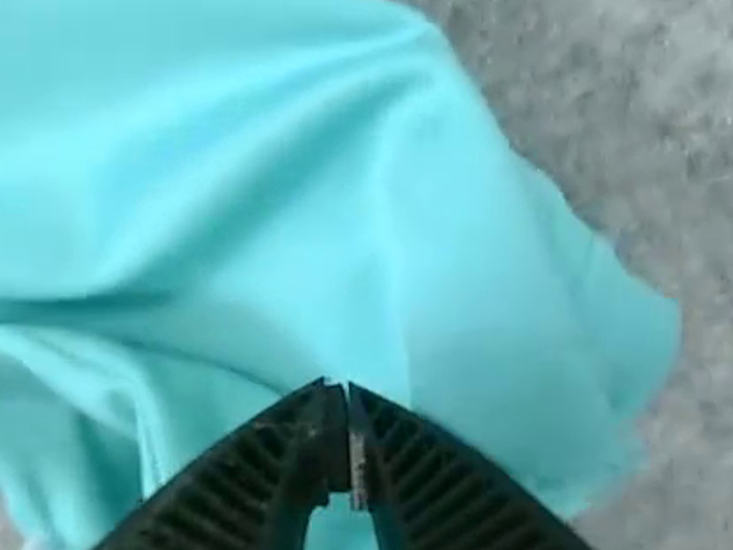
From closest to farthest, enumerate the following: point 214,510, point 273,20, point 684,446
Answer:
point 214,510
point 273,20
point 684,446

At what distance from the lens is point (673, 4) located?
151 mm

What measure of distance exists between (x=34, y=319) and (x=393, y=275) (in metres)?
0.075

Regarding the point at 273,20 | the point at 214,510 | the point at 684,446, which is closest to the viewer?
the point at 214,510

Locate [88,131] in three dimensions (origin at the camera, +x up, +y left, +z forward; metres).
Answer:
(0.027, 0.051, 0.153)

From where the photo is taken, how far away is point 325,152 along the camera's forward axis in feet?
0.497

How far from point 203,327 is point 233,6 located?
64mm

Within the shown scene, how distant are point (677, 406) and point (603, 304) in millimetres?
41

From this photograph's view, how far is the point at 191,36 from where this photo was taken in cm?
14.6

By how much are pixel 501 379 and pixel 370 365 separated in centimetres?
2.6

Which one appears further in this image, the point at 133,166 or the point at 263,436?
the point at 133,166

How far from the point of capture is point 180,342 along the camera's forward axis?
169 mm

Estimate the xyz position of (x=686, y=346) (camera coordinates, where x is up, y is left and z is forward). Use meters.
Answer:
(-0.016, -0.072, 0.177)

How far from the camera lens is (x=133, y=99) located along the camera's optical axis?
0.151 m

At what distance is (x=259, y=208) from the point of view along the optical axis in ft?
0.514

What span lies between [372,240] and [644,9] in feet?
0.224

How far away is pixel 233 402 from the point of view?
167 mm

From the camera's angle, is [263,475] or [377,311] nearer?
[263,475]

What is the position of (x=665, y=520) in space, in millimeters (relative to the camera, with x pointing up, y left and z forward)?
(-61, -74, 195)

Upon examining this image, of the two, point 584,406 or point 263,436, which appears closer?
point 263,436

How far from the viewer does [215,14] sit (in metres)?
0.144

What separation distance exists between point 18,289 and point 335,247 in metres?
0.064

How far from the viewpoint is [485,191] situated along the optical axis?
0.483 feet
